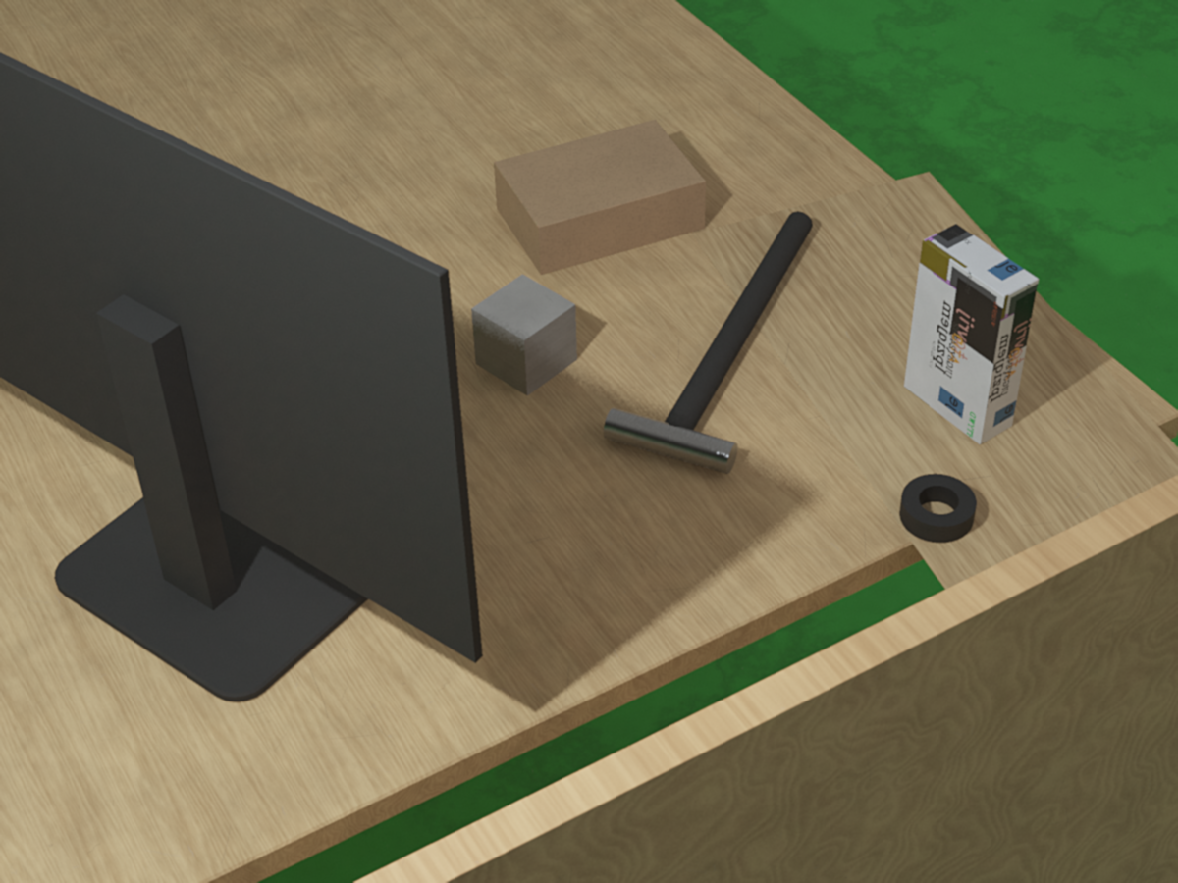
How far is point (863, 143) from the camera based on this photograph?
9.920ft

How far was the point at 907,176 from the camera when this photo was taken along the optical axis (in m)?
2.959

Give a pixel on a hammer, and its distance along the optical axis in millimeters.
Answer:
(713, 368), 1649 millimeters

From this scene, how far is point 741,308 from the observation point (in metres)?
1.705

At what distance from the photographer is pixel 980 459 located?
1597mm

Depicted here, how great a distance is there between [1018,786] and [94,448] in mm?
891

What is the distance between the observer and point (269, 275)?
1.201 m

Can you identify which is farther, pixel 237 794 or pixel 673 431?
pixel 673 431

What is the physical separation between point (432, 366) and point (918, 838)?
1.279ft

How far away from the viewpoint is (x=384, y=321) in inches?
45.24

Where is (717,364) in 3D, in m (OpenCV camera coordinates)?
(0.110, -0.066, 1.653)

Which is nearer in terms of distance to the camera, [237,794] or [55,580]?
[237,794]

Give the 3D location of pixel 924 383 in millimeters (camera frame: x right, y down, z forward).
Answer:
(285, -50, 1636)

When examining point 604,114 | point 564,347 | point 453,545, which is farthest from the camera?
point 604,114

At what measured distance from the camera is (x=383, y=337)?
116.0 centimetres

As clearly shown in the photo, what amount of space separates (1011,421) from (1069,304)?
3.838 ft

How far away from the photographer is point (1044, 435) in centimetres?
161.7

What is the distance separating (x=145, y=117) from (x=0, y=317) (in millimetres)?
559
